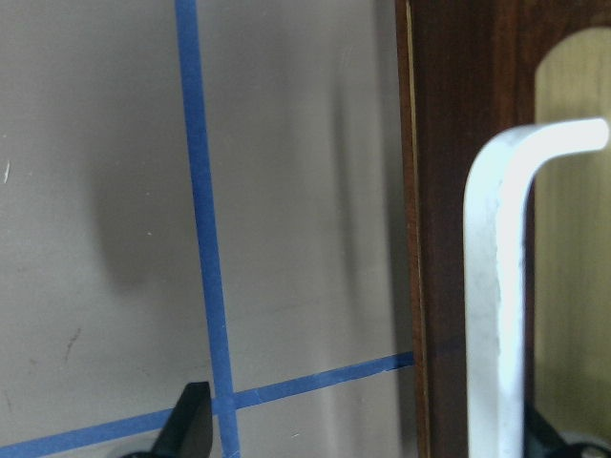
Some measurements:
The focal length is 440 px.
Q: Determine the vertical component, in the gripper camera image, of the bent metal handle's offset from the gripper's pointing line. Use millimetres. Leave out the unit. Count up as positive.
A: +79
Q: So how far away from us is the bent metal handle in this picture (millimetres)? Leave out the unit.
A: 127
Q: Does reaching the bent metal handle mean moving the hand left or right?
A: right
